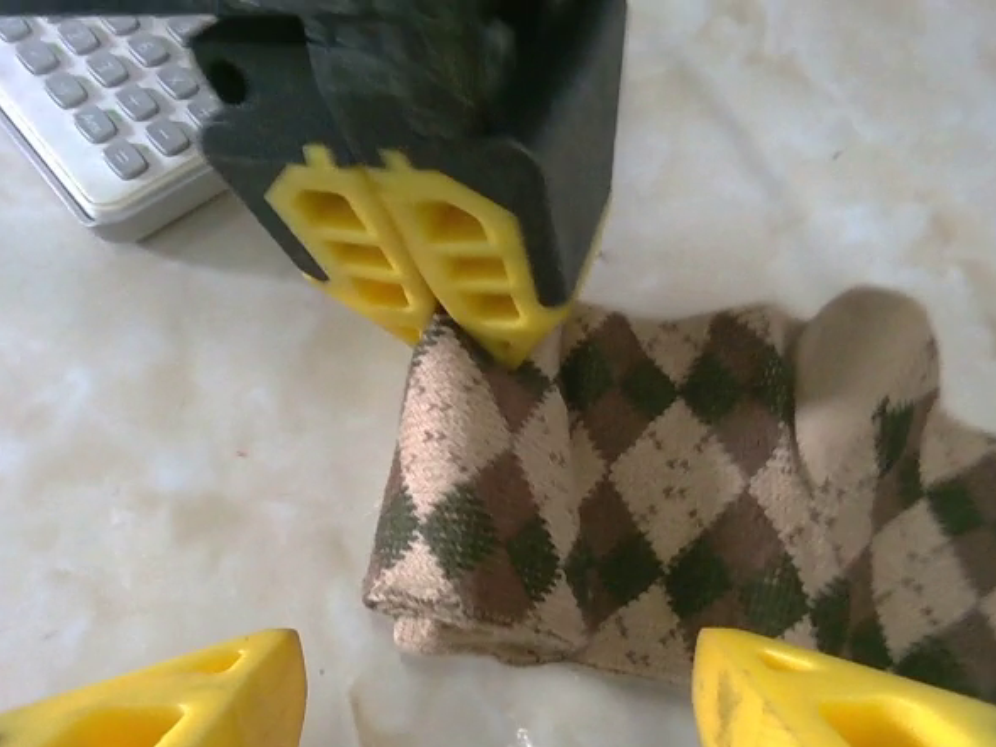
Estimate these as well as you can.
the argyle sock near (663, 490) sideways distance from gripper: 35 mm right
